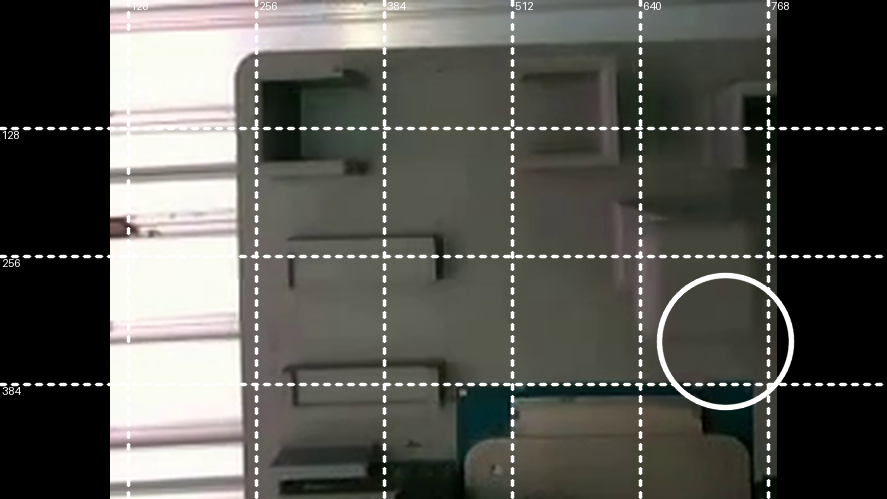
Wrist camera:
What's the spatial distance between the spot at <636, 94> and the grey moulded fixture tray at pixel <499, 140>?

About 2.2 in.

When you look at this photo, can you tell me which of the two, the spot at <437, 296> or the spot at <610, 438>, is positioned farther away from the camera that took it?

The spot at <437, 296>.

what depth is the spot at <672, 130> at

About 14.9 in.

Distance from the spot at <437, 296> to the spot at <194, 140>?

About 4.3 in.

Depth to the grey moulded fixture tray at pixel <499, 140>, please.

About 15.1 in.

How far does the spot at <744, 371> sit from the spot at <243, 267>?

About 7.6 in.

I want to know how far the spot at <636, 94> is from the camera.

About 14.9 in.

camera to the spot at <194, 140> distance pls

About 15.8 in.

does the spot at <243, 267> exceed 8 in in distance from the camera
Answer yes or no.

Yes.

